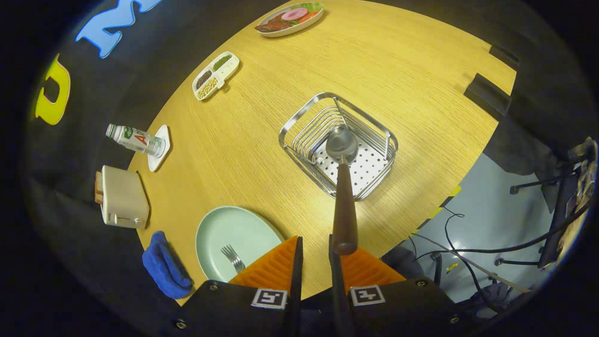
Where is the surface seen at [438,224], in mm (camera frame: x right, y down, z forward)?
(685, 330, 758)

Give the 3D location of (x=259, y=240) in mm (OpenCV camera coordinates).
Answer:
(-60, 121, 266)

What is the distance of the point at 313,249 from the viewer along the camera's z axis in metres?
0.237

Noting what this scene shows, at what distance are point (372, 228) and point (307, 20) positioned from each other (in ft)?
1.820

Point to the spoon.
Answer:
[342, 179]

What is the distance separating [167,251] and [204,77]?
0.547 metres

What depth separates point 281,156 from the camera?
0.301m

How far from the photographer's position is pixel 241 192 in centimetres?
31.3

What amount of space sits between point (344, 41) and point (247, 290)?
1.566 ft

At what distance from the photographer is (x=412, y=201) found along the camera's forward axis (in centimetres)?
20.5

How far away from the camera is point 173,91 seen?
1.881 ft

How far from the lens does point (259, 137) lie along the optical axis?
0.333 m

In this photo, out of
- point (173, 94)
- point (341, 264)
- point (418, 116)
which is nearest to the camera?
point (341, 264)

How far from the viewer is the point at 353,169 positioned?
9.58 inches

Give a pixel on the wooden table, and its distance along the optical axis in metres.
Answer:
(406, 66), 0.261 metres

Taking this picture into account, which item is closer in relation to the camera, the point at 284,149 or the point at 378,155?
the point at 284,149

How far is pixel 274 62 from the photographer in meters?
0.391

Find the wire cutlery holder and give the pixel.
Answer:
(368, 168)

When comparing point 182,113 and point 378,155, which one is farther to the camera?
point 182,113

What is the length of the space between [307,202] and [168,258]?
37.0 centimetres
